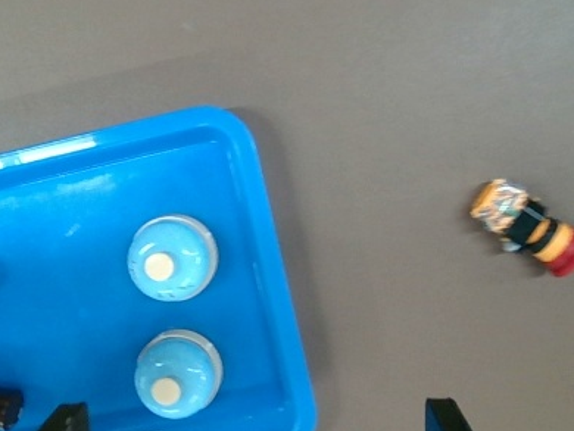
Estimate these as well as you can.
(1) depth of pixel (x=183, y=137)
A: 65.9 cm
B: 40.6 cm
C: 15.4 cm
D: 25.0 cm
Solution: B
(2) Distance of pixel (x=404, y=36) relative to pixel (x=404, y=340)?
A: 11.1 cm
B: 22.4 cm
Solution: B
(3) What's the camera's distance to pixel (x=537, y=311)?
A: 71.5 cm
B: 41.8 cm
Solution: B
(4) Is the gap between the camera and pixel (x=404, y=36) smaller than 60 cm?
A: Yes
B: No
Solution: A
